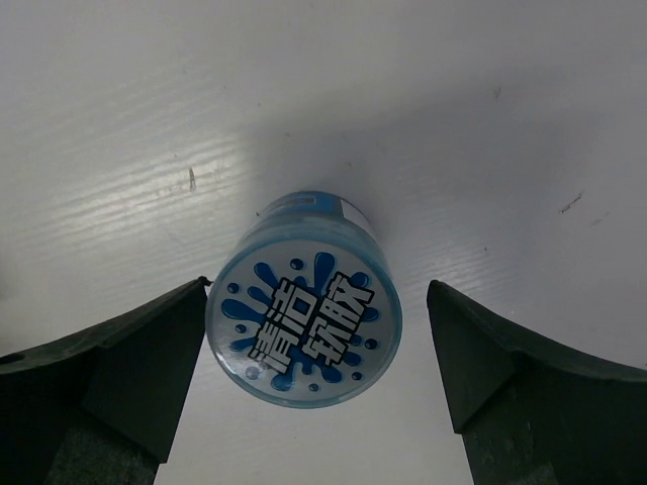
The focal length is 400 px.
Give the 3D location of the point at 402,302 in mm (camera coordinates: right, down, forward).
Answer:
(35, 32, 200)

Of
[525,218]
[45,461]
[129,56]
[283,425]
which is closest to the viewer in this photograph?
[45,461]

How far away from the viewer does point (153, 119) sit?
17.3cm

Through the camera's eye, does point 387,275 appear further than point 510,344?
Yes

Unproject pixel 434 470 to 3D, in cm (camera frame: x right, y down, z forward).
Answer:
(6.0, 13.6, 23.2)

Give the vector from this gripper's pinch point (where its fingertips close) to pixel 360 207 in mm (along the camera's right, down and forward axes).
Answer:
(19, -34, 36)

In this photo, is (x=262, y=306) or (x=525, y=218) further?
(x=525, y=218)

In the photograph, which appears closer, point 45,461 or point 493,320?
point 45,461

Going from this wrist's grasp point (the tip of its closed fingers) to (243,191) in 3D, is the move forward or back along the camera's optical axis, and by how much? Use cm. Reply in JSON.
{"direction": "forward", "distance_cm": 3.4}

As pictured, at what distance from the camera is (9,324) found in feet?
0.660

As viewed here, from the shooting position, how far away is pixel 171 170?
18.0 cm

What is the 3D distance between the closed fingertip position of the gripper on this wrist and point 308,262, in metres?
0.033

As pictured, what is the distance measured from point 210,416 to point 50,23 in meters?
0.202

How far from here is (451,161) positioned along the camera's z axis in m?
0.180

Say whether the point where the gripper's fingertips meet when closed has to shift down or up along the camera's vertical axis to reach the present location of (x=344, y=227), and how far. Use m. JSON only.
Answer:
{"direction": "up", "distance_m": 0.023}

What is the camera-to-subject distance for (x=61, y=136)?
6.88 inches

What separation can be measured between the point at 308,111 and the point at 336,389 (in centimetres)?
11.4

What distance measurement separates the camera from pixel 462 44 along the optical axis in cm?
16.6

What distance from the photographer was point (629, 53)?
16.8 centimetres

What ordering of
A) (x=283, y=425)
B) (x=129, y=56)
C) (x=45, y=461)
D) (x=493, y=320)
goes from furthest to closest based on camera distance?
(x=283, y=425)
(x=129, y=56)
(x=493, y=320)
(x=45, y=461)

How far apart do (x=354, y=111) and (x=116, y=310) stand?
153 mm

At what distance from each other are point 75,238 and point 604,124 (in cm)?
25.1

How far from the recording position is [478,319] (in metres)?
0.103

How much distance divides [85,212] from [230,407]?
126mm

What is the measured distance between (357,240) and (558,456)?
7.4cm

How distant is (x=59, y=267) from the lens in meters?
0.193

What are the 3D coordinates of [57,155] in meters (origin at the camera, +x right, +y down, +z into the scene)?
(-0.124, -0.038, 0.177)
